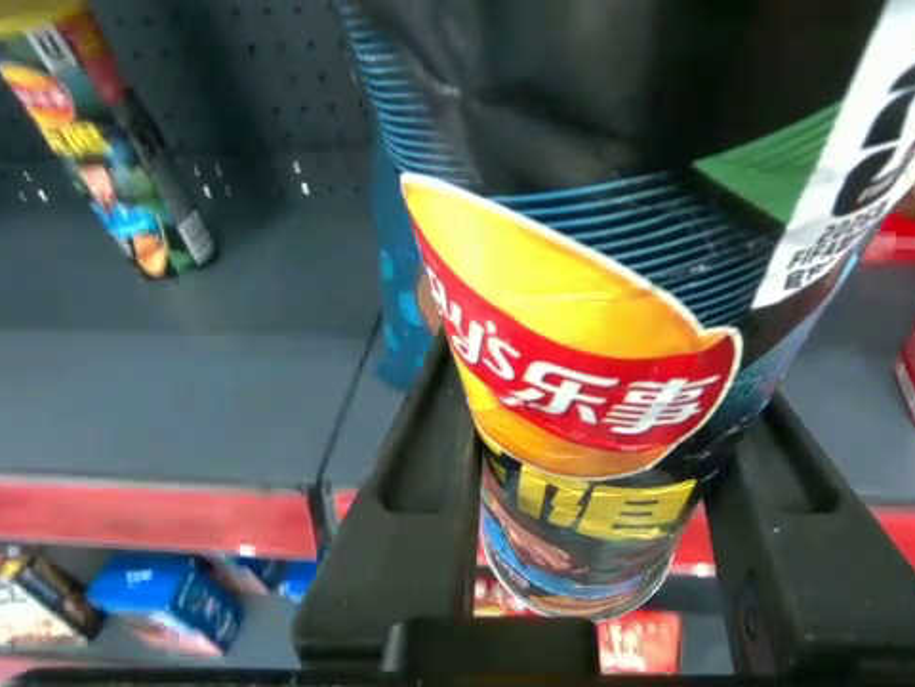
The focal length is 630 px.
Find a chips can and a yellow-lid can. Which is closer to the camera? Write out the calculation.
Chips can: pixel (584, 363), depth ≈ 6.5 cm
Yellow-lid can: pixel (90, 132), depth ≈ 41.0 cm
Depths: 6.5 < 41.0
Closer to the camera: chips can
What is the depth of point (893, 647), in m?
0.07
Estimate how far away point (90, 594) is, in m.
0.63
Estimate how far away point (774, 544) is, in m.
0.08
